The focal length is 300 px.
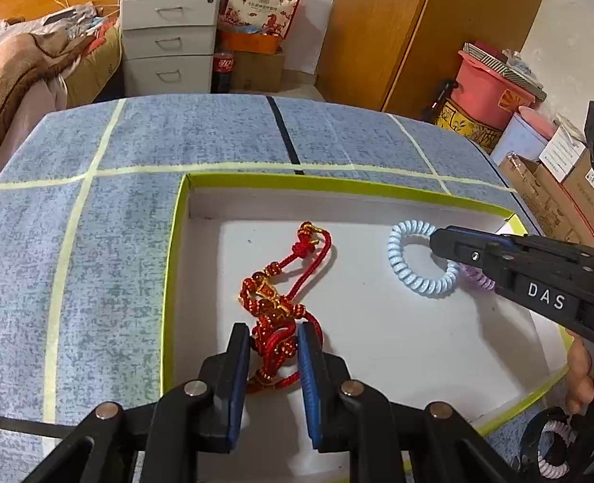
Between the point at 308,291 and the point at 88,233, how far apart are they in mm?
134

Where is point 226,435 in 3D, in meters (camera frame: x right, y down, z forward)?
(-0.016, 0.047, 0.059)

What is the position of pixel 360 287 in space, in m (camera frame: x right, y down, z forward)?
(0.037, 0.026, 0.165)

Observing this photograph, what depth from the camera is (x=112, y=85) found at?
0.879m

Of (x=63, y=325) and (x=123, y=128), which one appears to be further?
(x=123, y=128)

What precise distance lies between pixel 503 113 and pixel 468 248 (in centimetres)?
102.6

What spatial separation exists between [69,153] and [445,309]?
30.4 centimetres

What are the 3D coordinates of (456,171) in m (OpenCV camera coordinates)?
(0.185, -0.082, 0.298)

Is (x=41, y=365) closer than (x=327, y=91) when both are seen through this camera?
Yes

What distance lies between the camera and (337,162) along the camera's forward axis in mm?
240

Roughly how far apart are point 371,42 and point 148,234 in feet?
3.940

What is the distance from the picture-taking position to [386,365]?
0.138 metres

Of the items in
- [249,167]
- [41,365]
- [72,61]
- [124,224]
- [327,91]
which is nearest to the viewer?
[41,365]

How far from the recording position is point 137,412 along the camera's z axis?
0.204 feet

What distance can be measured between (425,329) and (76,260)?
205 mm

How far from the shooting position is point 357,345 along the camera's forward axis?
0.142 meters

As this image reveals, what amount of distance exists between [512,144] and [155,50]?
1.369 meters

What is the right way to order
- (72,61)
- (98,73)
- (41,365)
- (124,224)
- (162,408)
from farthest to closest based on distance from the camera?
(98,73) → (72,61) → (124,224) → (41,365) → (162,408)

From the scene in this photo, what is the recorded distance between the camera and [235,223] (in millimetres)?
172

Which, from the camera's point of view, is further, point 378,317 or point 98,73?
point 98,73

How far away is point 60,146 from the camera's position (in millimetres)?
181

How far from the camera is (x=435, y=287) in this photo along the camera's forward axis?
0.170 metres

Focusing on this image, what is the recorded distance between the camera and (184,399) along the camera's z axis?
6.5 cm
